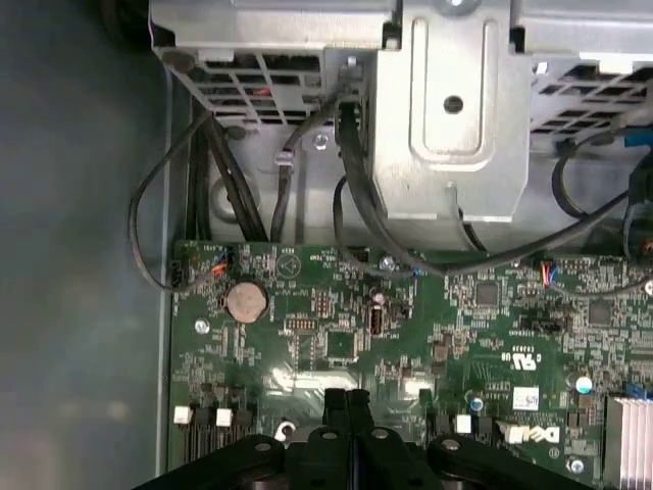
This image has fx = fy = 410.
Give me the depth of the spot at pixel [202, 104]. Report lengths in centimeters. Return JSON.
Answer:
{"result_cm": 18.6}
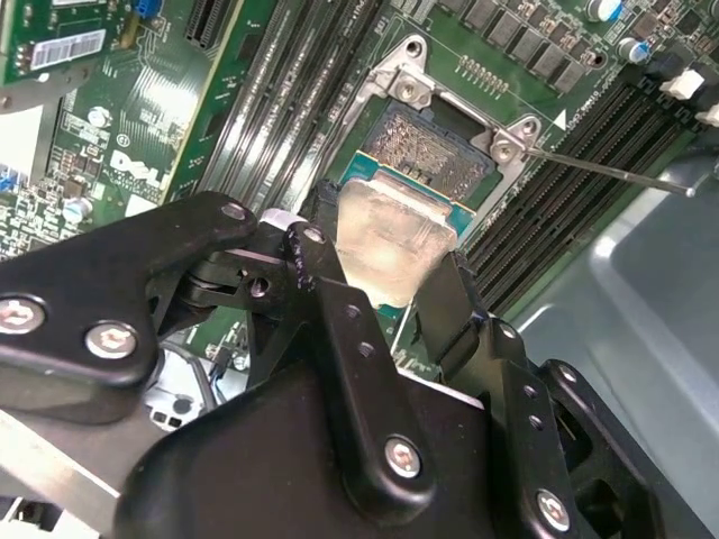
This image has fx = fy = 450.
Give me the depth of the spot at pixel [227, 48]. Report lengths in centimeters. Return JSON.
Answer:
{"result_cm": 13.3}
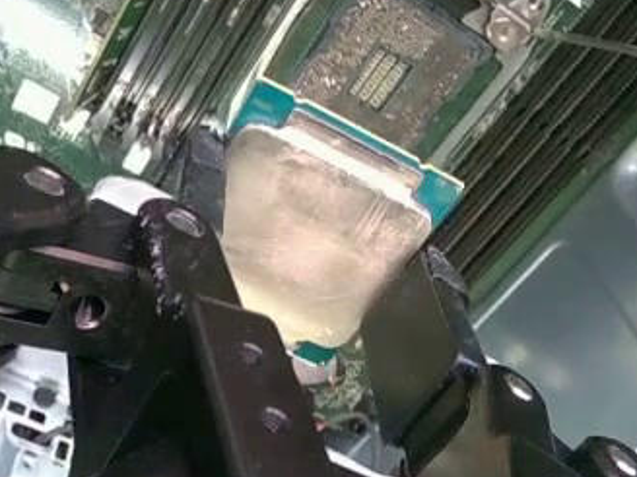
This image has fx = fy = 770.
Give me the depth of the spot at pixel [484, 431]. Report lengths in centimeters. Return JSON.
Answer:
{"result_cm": 10.9}
